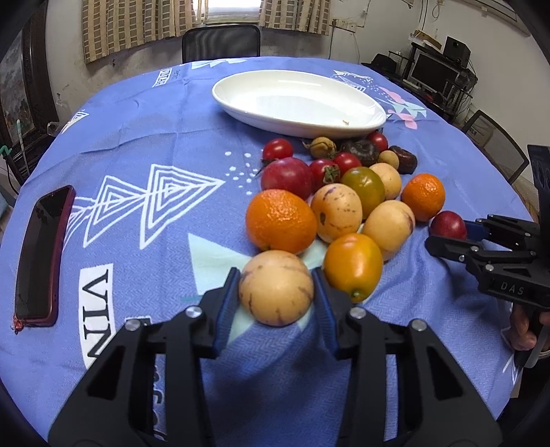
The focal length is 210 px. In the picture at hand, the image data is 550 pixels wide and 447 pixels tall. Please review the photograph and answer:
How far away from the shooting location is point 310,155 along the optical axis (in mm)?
212

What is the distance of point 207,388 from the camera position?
7.9 centimetres

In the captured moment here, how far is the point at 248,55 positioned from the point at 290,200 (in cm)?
119.3

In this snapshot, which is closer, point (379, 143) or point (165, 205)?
point (165, 205)

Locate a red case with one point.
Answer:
[41, 254]

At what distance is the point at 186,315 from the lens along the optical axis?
72 mm

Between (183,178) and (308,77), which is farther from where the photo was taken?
(308,77)

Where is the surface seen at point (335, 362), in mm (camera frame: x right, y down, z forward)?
(34, 82, 96)

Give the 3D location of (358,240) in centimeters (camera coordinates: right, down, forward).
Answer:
(4.6, 1.2, 11.1)

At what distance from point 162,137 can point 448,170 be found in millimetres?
410

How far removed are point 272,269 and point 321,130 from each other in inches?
6.06

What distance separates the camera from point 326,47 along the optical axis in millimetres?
1127

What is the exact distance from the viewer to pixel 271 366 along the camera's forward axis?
0.303ft

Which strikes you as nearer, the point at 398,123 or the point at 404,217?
the point at 404,217

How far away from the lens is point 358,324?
0.068 metres

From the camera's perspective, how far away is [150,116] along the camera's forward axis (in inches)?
9.67

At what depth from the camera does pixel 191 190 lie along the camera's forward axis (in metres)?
0.171

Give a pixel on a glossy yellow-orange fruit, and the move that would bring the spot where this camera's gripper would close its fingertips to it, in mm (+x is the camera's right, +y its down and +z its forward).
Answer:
(353, 264), offset (41, -11, -28)

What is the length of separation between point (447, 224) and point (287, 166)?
149 mm
